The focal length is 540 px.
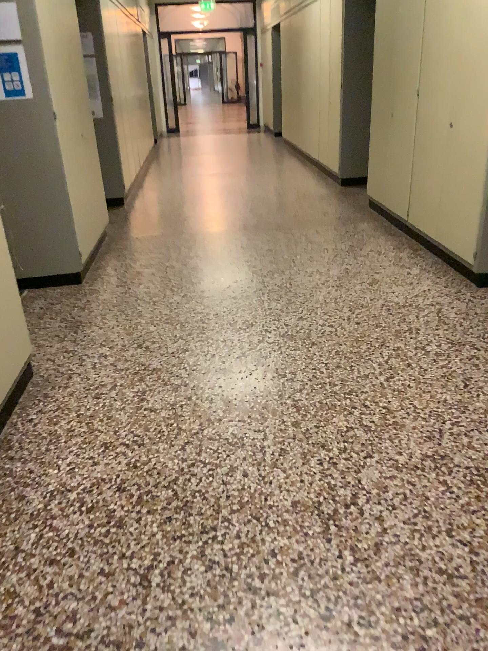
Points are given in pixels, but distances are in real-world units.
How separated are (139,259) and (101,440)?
7.94 feet

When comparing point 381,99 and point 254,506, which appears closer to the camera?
point 254,506

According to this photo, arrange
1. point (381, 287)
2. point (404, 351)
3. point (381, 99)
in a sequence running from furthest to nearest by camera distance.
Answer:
point (381, 99) > point (381, 287) > point (404, 351)

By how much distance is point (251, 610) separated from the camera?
4.91 ft

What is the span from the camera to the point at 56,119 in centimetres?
354

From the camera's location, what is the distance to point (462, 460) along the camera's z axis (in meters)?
2.01

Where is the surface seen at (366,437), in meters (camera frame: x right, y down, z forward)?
(0.50, 0.48, 2.18)

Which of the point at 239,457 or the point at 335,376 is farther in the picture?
the point at 335,376

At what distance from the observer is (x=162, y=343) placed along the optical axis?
119 inches

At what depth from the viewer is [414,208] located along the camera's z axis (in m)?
4.36

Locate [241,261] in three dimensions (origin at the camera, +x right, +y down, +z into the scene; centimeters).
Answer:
(-1, -45, 427)

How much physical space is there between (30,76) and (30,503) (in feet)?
8.68

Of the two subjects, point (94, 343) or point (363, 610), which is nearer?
point (363, 610)

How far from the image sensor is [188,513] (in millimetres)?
1836

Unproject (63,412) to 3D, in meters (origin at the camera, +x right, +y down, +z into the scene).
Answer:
(-0.81, 0.42, 2.43)

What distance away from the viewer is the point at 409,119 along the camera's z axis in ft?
14.2

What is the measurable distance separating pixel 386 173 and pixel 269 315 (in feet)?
7.74

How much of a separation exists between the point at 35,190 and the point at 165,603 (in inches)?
114

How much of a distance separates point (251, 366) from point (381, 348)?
694 mm

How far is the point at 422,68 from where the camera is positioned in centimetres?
402

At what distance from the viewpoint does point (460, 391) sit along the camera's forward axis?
2.43m

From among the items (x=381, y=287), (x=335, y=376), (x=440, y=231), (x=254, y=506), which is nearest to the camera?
(x=254, y=506)

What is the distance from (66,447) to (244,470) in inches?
29.3
